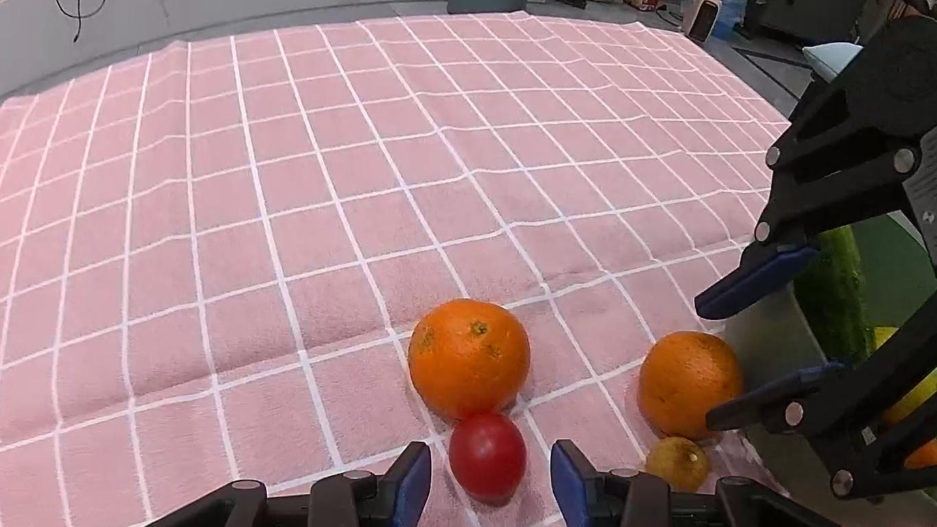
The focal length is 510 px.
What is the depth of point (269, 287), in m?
0.21
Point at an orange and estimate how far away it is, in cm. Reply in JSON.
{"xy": [469, 355], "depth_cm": 17.7}
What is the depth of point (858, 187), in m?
0.12
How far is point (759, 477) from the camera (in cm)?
20.8
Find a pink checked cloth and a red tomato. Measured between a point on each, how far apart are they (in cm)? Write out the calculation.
Pink checked cloth: at (283, 204), depth ~ 24.5 cm
Red tomato: at (488, 457), depth ~ 17.0 cm
Offset in the image plane ~ 15.2 cm
Depth offset = 24.5 - 17.0 = 7.5 cm
Distance = sqrt(offset in the image plane**2 + depth offset**2) = sqrt(15.2**2 + 7.5**2) = 16.9 cm
